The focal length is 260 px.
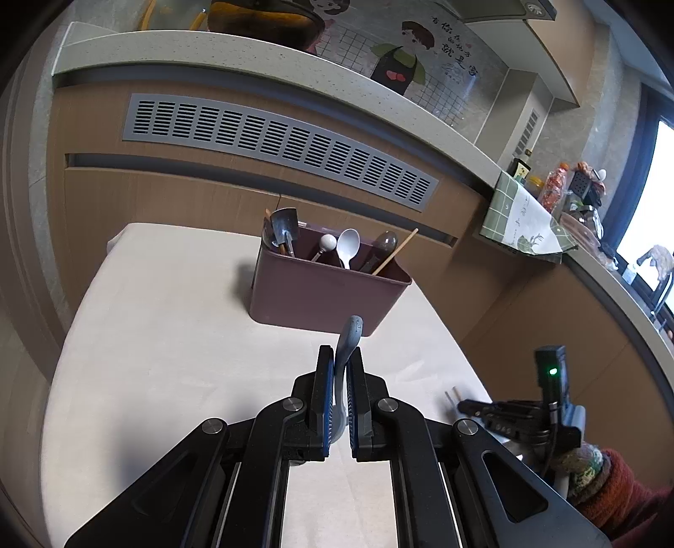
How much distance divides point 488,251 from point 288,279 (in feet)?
2.10

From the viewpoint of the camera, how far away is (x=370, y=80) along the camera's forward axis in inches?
11.90

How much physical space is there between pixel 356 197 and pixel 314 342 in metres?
0.28

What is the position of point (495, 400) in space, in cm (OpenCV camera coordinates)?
(59.7, 43.9, 78.3)

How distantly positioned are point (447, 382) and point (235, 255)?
389 mm

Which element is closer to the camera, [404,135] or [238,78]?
[238,78]

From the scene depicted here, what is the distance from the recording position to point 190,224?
0.40m

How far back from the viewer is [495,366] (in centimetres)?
82.1

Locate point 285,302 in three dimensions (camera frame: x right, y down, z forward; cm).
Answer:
(-6.0, 2.1, 29.5)

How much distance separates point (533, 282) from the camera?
2.385 feet

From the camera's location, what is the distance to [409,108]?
347 millimetres

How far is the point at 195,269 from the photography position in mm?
330

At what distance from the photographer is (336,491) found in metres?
0.18

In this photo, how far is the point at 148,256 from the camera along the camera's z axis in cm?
30.4

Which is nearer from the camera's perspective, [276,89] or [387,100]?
[276,89]

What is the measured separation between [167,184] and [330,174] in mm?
281

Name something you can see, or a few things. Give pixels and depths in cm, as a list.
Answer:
- blue spoon [352, 333]: 10.3 cm

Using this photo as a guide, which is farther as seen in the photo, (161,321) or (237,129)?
(237,129)
